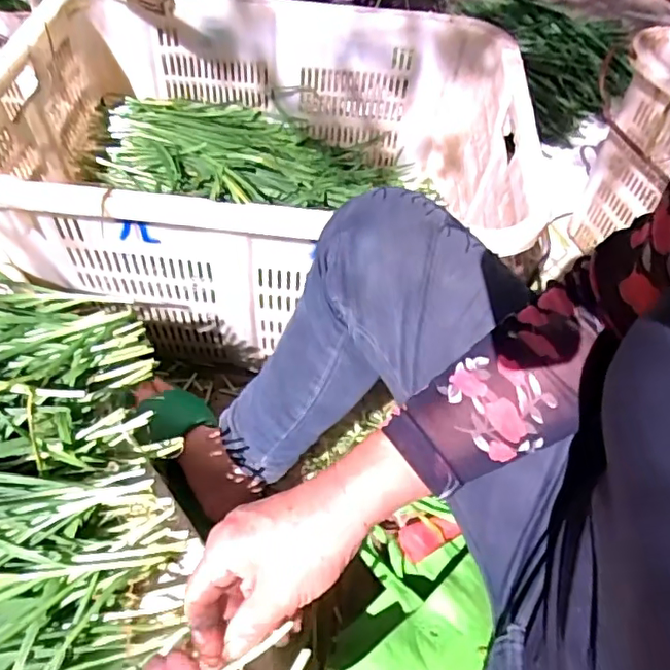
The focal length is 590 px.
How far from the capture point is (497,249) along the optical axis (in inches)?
23.83

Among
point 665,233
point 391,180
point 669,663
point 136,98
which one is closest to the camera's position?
point 669,663

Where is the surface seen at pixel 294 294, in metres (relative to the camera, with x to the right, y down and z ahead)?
(-0.049, -0.049, 0.713)

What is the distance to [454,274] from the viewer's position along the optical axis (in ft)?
1.523

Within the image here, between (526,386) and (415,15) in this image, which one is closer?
(526,386)

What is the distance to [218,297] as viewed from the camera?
2.381 feet

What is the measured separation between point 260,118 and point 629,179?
0.594 meters

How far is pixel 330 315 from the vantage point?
0.530m

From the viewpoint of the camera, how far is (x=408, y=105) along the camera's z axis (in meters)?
0.969

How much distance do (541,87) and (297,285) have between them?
91.7 cm

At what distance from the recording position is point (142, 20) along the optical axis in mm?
826

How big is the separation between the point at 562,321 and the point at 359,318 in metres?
0.188

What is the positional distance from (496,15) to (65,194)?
49.81 inches

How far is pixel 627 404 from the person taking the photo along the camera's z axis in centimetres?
21.0

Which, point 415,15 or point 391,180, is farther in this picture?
point 391,180

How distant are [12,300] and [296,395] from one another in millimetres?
334

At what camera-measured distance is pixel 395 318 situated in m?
0.478

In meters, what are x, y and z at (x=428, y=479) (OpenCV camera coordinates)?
(0.056, 0.085, 0.358)

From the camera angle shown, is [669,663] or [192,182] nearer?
[669,663]

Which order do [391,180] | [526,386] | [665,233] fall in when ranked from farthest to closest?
[391,180] → [526,386] → [665,233]

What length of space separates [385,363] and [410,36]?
1.957 ft

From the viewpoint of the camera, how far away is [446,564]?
49.8 cm

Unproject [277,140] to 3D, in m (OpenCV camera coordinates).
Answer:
(-0.098, -0.331, 0.989)
